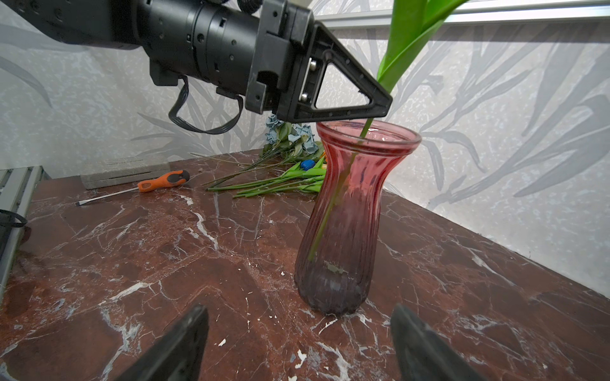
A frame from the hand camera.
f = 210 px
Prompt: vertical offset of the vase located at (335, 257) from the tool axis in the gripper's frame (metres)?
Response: 0.078 down

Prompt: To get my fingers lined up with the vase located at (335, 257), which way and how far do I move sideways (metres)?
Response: 0.044 to the right

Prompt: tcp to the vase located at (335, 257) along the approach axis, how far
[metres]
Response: 0.117

